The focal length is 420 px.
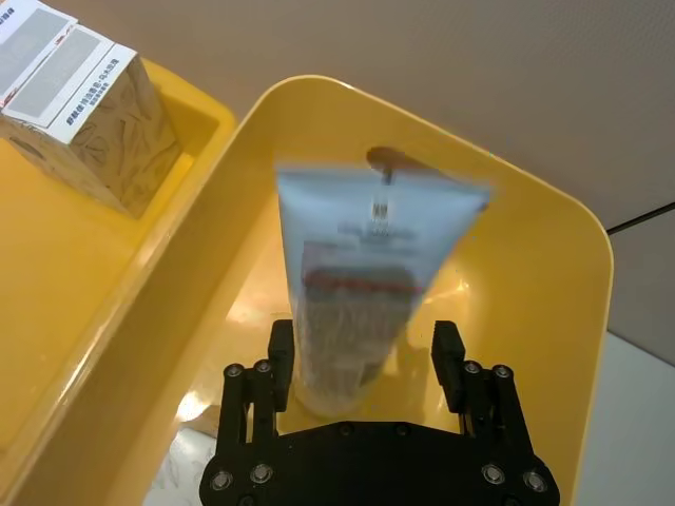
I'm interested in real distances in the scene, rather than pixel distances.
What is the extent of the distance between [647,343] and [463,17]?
30.3cm

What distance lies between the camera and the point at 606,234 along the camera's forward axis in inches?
9.30

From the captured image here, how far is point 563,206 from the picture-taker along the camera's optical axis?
0.226m

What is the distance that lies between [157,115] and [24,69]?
0.068 meters

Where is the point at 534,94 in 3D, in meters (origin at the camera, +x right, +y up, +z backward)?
(0.085, 0.070, -0.180)

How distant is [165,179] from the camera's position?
296 millimetres

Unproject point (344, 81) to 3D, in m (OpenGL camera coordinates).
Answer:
(0.003, 0.094, -0.227)

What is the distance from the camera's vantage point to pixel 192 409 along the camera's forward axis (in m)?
0.268

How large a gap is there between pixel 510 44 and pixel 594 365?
151 millimetres

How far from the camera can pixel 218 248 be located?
249mm

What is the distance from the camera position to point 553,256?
24.8cm

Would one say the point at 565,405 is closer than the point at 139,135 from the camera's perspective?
Yes

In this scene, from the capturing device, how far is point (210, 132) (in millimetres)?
261

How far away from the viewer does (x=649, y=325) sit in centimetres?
30.1

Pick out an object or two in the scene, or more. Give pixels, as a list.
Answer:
- tube (364,286)

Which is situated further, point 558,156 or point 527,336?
point 527,336

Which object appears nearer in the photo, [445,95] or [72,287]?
[445,95]

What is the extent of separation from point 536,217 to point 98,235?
0.925ft
